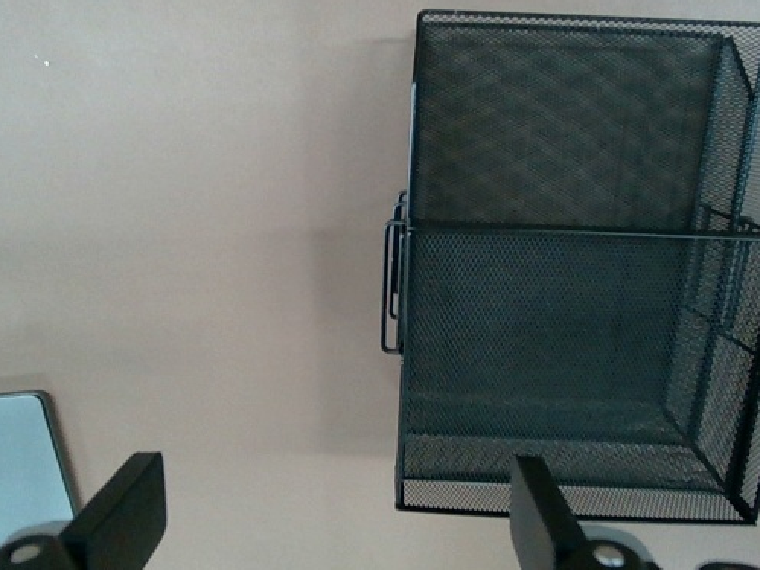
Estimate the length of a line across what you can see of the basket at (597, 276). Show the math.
Real size ≈ 37.1 cm
Opposite edges: (590, 516), (609, 18)
Apparent size = √((609 - 590)² + (516 - 18)²) = 498 px
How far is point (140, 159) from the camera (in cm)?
50.2
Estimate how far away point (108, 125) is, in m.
0.50
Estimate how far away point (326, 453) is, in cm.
56.5
